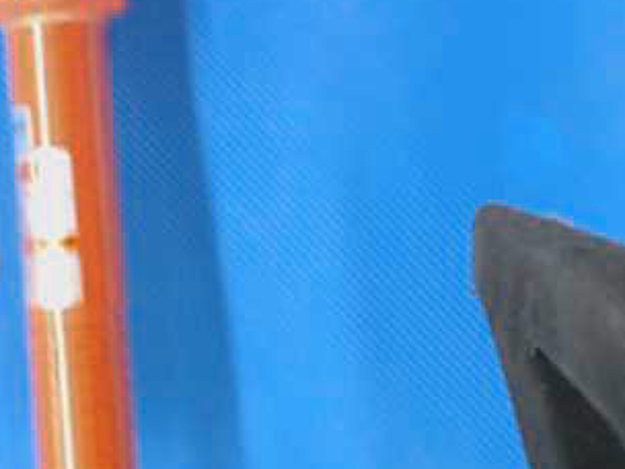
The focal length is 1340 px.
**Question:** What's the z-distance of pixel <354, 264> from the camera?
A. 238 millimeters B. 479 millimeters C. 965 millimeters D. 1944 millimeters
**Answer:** A

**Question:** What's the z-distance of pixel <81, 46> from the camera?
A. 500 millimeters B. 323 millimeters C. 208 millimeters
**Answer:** C

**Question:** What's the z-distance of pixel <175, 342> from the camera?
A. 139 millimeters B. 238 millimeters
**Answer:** B

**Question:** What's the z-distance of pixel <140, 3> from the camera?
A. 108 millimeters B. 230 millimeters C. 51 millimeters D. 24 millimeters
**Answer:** B

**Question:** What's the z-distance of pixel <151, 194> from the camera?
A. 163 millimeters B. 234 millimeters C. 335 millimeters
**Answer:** B

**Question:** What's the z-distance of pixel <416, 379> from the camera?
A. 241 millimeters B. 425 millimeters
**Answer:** A

